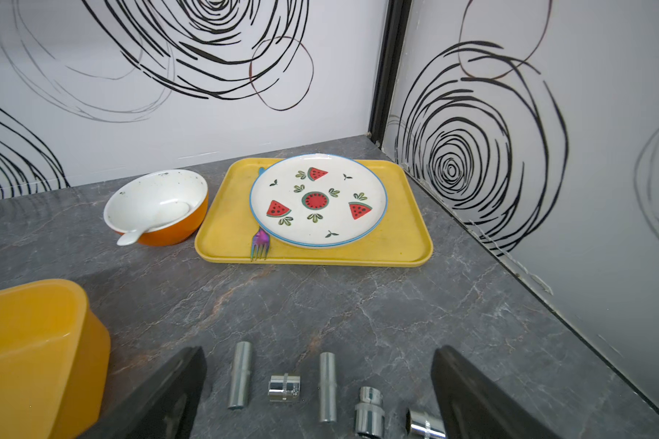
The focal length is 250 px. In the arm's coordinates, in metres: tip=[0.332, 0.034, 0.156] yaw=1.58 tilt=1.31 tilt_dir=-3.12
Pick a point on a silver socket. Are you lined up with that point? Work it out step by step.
Silver socket: pixel (242, 351)
Spot straight below the gripper: below the image
Gap right in the image ≈ -0.074 m
Gap up in the image ≈ 0.056 m
Image right, in the arm's axes = (cos(yaw), sin(yaw)) = (cos(1.58), sin(1.58)) = (-0.009, 1.000)
Image up, in the arm's axes = (-sin(yaw), cos(yaw)) = (-1.000, -0.009)
Move = gap right * image right + gap up * image up = -0.074 * (-0.009, 1.000) + 0.056 * (-1.000, -0.009) = (-0.055, -0.075) m
New position = tip + move = (0.332, 0.034) + (-0.055, -0.075) = (0.277, -0.041) m
Distance to move = sqrt((-0.055)^2 + (-0.075)^2) = 0.093 m
Lined up (within 0.02 m)? 0.093 >= 0.02, so no
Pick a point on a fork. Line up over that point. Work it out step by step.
Fork: pixel (262, 240)
Spot straight below the gripper: below the image
Gap right in the image ≈ -0.081 m
Gap up in the image ≈ 0.193 m
Image right, in the arm's axes = (cos(yaw), sin(yaw)) = (cos(1.58), sin(1.58)) = (-0.009, 1.000)
Image up, in the arm's axes = (-sin(yaw), cos(yaw)) = (-1.000, -0.009)
Move = gap right * image right + gap up * image up = -0.081 * (-0.009, 1.000) + 0.193 * (-1.000, -0.009) = (-0.192, -0.083) m
New position = tip + move = (0.332, 0.034) + (-0.192, -0.083) = (0.140, -0.049) m
Distance to move = sqrt((-0.192)^2 + (-0.083)^2) = 0.209 m
Lined up before moving (within 0.02 m)? 0.209 >= 0.02, so no
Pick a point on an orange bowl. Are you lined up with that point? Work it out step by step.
Orange bowl: pixel (177, 185)
Spot straight below the gripper: below the image
Gap right in the image ≈ -0.210 m
Gap up in the image ≈ 0.256 m
Image right, in the arm's axes = (cos(yaw), sin(yaw)) = (cos(1.58), sin(1.58)) = (-0.009, 1.000)
Image up, in the arm's axes = (-sin(yaw), cos(yaw)) = (-1.000, -0.009)
Move = gap right * image right + gap up * image up = -0.210 * (-0.009, 1.000) + 0.256 * (-1.000, -0.009) = (-0.254, -0.212) m
New position = tip + move = (0.332, 0.034) + (-0.254, -0.212) = (0.078, -0.178) m
Distance to move = sqrt((-0.254)^2 + (-0.212)^2) = 0.331 m
Lined up (within 0.02 m)? 0.331 >= 0.02, so no
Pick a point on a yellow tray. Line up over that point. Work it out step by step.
Yellow tray: pixel (399, 243)
Spot straight below the gripper: below the image
Gap right in the image ≈ 0.102 m
Gap up in the image ≈ 0.192 m
Image right, in the arm's axes = (cos(yaw), sin(yaw)) = (cos(1.58), sin(1.58)) = (-0.009, 1.000)
Image up, in the arm's axes = (-sin(yaw), cos(yaw)) = (-1.000, -0.009)
Move = gap right * image right + gap up * image up = 0.102 * (-0.009, 1.000) + 0.192 * (-1.000, -0.009) = (-0.193, 0.100) m
New position = tip + move = (0.332, 0.034) + (-0.193, 0.100) = (0.139, 0.134) m
Distance to move = sqrt((-0.193)^2 + 0.100^2) = 0.217 m
Lined up before moving (within 0.02 m)? 0.217 >= 0.02, so no
